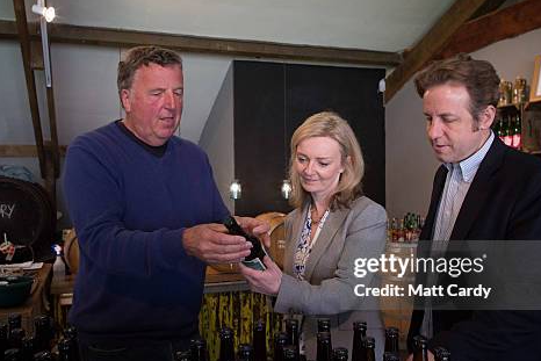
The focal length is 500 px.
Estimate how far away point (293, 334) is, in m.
1.372
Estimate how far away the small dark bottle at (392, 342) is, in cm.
131.4
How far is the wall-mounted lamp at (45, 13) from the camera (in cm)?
321.1
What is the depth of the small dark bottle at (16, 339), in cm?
127.6
